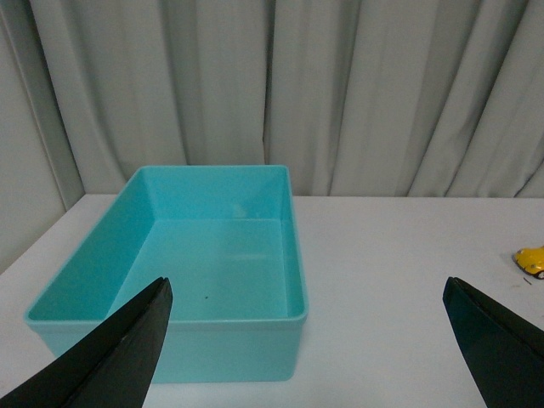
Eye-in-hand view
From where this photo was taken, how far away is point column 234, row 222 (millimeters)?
Point column 234, row 222 sits about 597 millimetres away.
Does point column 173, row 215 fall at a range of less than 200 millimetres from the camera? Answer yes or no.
no
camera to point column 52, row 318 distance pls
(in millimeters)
Its depth is about 313 millimetres.
